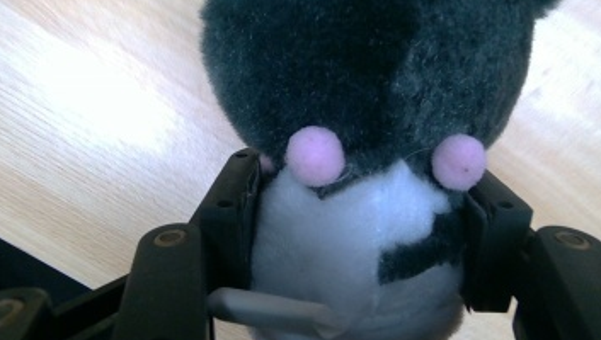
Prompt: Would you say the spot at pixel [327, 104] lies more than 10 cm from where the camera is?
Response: no

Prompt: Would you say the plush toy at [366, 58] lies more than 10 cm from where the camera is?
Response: no

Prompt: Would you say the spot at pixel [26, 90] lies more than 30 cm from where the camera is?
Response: no

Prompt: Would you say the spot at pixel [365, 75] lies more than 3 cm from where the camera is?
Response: yes

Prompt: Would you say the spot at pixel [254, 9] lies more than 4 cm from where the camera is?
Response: yes

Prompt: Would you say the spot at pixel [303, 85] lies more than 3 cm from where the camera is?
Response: yes

